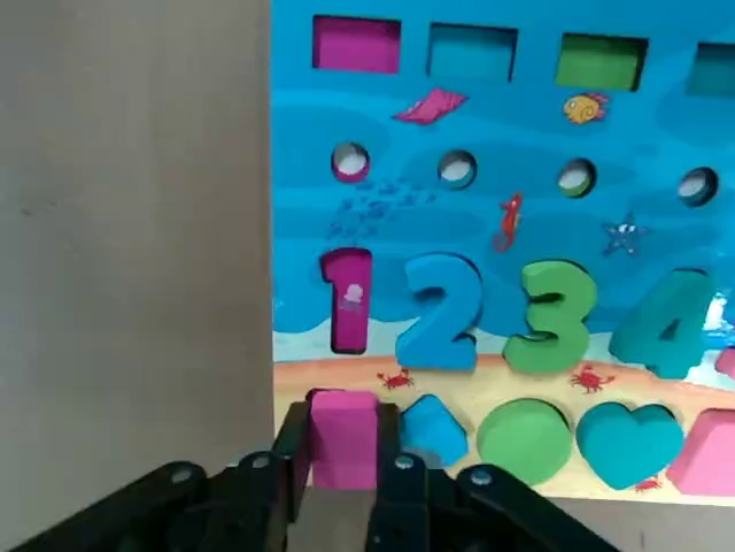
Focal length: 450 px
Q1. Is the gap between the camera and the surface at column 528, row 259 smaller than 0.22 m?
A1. Yes.

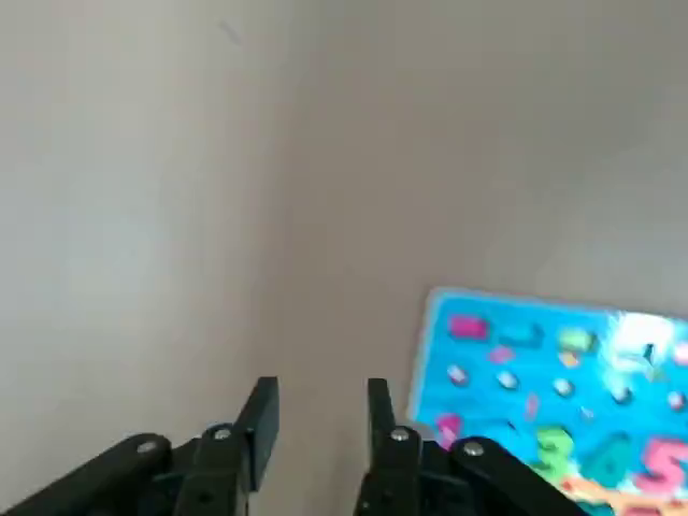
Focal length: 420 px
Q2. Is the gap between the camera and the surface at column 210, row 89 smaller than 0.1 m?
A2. No.

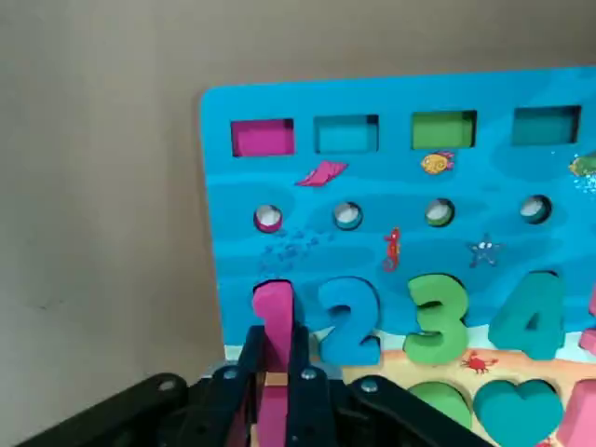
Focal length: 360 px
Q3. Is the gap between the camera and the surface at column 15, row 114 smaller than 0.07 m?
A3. No.

